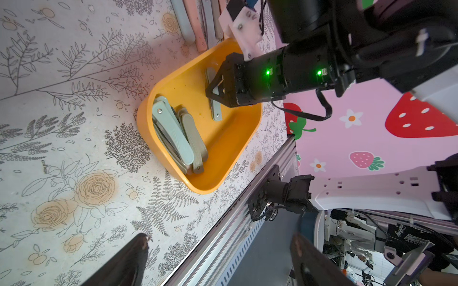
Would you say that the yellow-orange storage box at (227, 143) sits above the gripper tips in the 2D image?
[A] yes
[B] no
A
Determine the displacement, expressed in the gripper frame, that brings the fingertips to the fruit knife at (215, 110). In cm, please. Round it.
left by 2 cm, then up by 1 cm, then forward by 26 cm
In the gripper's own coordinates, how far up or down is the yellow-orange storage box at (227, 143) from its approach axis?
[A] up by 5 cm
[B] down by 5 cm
B
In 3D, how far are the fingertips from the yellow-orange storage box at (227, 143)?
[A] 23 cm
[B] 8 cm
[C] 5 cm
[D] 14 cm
A
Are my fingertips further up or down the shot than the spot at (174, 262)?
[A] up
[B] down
A
